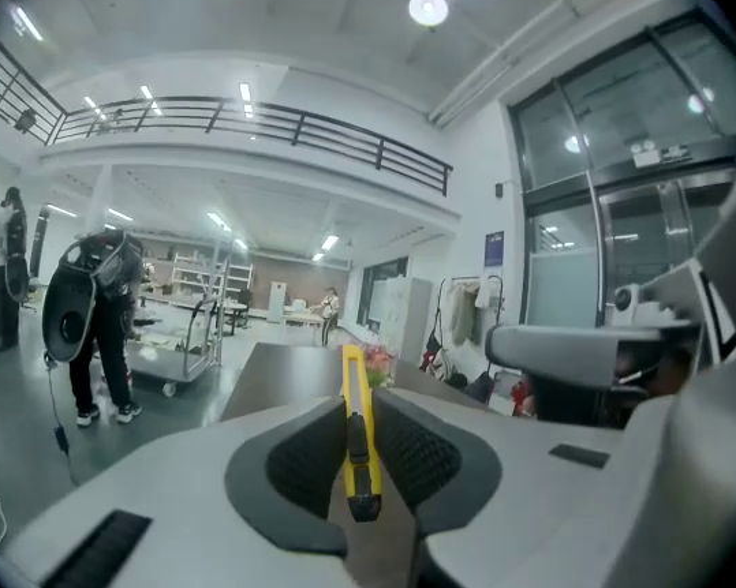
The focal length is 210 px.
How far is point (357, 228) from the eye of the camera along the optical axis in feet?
14.12

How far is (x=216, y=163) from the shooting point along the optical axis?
182.3cm

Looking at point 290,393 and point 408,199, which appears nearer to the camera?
point 290,393

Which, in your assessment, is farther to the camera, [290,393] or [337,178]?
[337,178]

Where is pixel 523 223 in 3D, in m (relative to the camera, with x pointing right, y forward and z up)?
(1.981, 2.208, 0.891)

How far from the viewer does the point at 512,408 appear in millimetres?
1548

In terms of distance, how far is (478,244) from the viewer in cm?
263.1

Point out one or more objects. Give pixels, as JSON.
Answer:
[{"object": "yellow utility knife", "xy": [358, 429]}]

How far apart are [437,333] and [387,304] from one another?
117.4cm

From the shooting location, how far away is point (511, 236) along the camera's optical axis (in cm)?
216.1

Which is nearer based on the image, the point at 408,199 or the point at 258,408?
the point at 258,408

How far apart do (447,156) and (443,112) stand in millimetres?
844

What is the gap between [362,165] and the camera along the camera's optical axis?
244.1cm

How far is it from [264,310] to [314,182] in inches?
192.83

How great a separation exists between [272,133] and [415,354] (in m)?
4.00

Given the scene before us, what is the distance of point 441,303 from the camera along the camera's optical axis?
10.033 feet

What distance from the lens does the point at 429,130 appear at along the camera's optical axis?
313.8 centimetres

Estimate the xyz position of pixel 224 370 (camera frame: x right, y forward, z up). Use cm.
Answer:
(-175.3, 211.9, -95.4)
